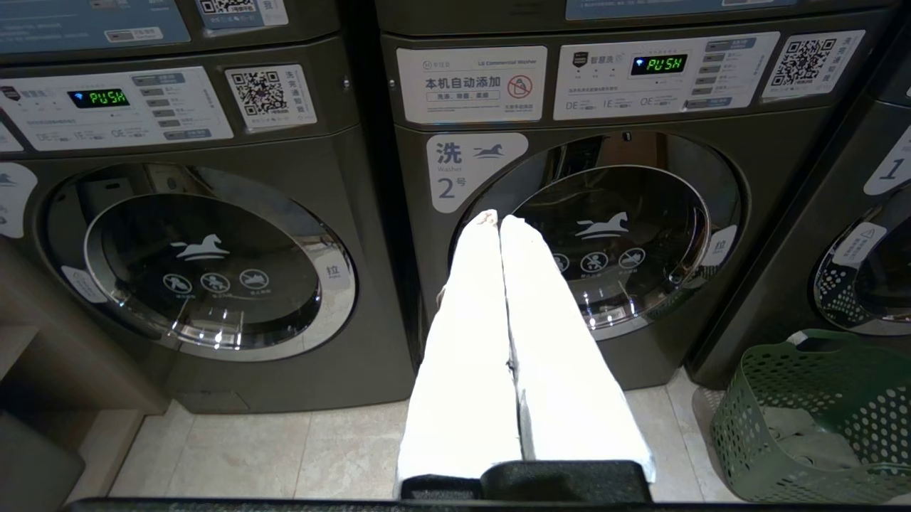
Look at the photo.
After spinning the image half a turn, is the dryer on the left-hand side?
Yes
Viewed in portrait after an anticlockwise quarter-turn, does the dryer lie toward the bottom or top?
Top
